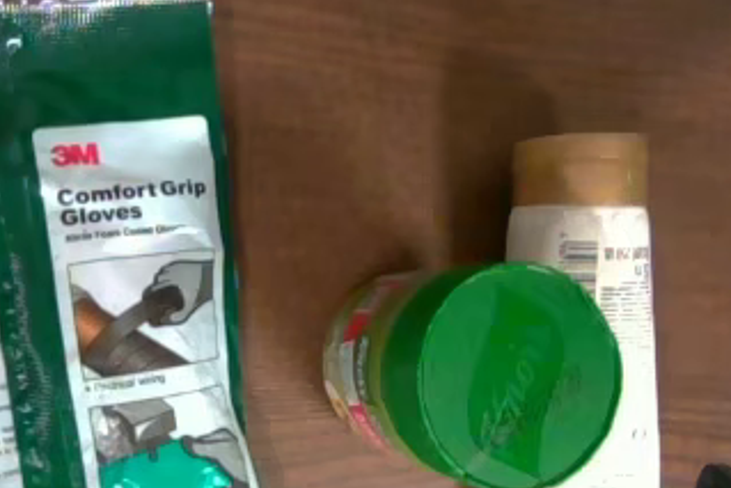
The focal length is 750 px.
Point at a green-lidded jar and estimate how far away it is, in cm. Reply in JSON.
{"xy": [470, 363], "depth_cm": 20.4}
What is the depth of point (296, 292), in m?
0.281
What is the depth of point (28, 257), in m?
0.243
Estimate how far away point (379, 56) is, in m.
0.297
